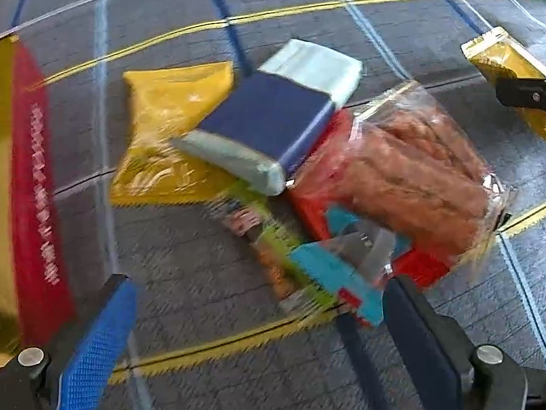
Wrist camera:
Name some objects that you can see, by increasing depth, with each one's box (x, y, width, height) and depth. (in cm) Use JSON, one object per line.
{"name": "packaged sausage snack", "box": [291, 82, 219, 202], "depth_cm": 16.5}
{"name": "green snack packet", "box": [207, 180, 130, 138], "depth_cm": 17.7}
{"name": "blue and white packet", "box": [172, 39, 190, 157], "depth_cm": 18.4}
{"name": "yellow snack packet", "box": [109, 62, 126, 143], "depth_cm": 20.8}

